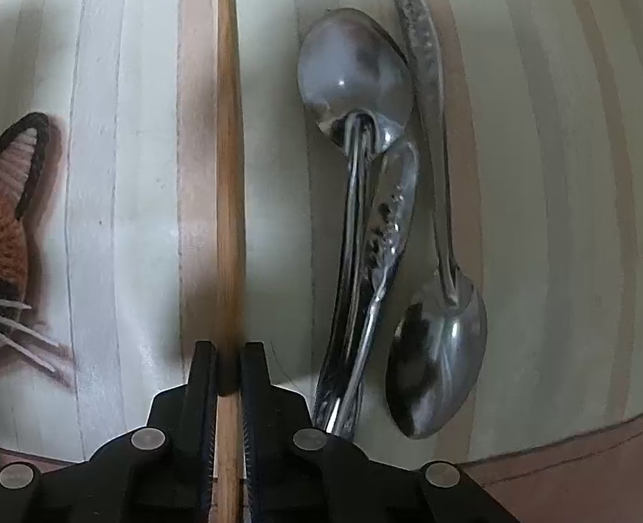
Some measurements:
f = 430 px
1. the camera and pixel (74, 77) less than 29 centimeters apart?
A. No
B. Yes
B. Yes
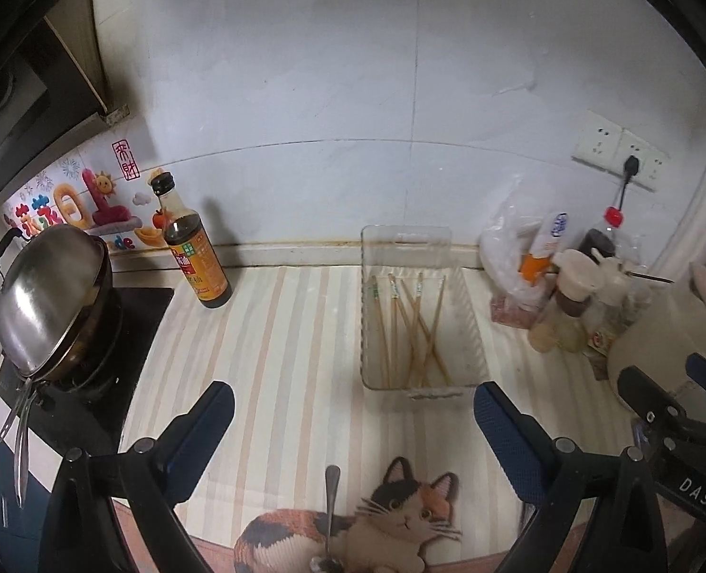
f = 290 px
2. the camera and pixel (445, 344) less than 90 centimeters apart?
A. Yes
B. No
A. Yes
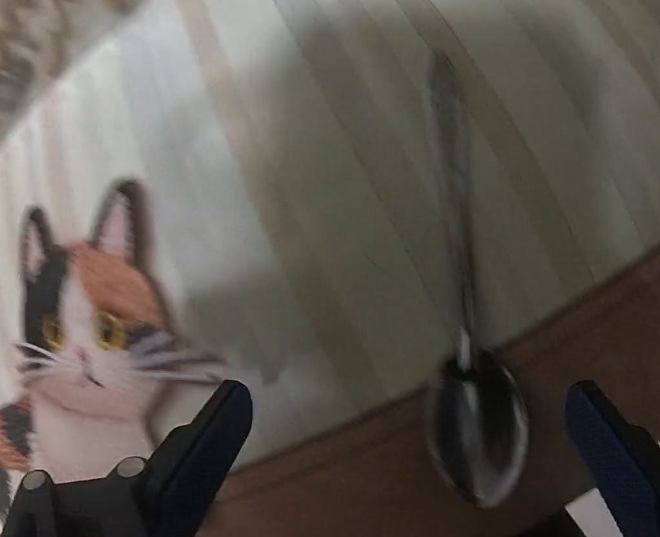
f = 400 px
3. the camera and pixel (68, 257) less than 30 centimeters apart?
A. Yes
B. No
A. Yes
